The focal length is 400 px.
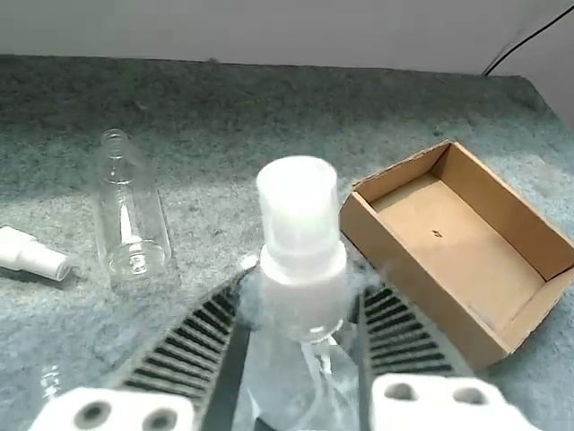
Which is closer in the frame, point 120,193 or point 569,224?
point 120,193

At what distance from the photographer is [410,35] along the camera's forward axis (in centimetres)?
52.0

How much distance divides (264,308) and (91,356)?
0.17 m

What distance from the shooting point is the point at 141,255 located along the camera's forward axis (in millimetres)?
278

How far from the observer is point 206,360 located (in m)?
0.09

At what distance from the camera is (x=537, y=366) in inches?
12.20

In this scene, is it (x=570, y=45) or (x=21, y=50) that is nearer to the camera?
(x=21, y=50)

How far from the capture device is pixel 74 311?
0.24 metres

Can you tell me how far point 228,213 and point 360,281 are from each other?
0.721 ft

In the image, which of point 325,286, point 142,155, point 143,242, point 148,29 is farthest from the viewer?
point 148,29

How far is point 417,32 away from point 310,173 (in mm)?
510

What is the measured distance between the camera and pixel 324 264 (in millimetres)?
101

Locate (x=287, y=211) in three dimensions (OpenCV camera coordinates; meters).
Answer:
(0.000, -0.001, 0.089)

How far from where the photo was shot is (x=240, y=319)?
0.11 metres

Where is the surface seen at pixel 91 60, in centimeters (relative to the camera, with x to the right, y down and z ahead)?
(-18.6, -14.6, 38.5)

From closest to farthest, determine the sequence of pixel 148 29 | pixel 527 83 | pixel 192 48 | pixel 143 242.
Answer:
pixel 143 242 < pixel 148 29 < pixel 192 48 < pixel 527 83

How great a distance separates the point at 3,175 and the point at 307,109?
27.7 centimetres

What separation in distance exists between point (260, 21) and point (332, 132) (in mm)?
138

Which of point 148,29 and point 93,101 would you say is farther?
point 148,29

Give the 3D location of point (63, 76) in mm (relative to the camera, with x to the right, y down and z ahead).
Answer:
(-200, -123, 362)

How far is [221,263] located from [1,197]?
156mm

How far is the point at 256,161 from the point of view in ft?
1.20

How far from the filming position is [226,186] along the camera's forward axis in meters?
0.34
